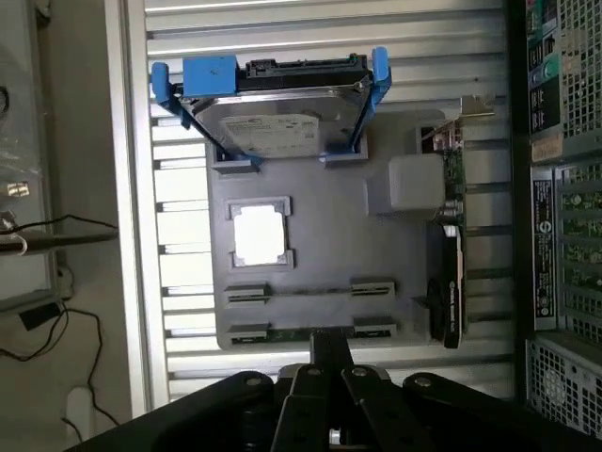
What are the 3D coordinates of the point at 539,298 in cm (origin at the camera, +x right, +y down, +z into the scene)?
(20.8, 5.9, 31.8)

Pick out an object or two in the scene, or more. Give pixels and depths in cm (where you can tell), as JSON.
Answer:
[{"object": "square silver processor", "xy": [259, 234], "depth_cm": 32.1}, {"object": "upright green expansion card", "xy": [451, 245], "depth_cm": 25.9}, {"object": "ram", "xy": [309, 331]}, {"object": "grey holder tray", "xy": [319, 236], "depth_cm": 33.3}]

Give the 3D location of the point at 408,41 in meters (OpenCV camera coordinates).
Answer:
(0.099, -0.172, 0.336)

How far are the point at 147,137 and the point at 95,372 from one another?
1.145 m

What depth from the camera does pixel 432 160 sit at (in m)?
0.193

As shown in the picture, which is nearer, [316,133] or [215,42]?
[316,133]

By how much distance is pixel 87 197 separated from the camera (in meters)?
1.154

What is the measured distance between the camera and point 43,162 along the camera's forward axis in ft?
3.544

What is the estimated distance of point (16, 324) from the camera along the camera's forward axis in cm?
120.5

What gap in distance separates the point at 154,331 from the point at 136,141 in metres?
0.180

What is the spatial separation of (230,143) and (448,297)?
191 mm

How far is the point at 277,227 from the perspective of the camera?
0.320m

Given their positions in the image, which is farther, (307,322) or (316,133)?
(307,322)

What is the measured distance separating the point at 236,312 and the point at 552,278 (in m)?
0.279

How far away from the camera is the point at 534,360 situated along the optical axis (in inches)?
12.59

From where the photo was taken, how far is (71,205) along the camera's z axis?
1.159m

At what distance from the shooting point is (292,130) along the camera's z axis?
0.800 feet

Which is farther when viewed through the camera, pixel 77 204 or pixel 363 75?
pixel 77 204
